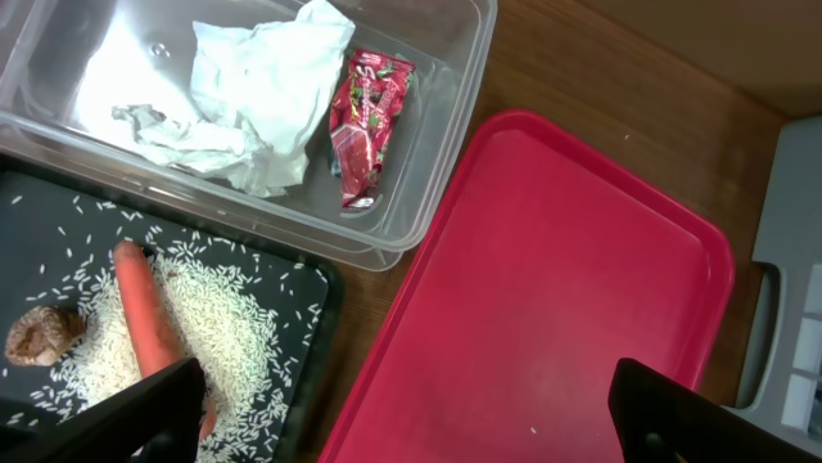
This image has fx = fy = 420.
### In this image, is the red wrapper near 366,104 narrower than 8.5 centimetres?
yes

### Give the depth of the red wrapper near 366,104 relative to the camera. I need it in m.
Its depth is about 0.326 metres.

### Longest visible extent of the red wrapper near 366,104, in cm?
It comes to about 11.0 centimetres.

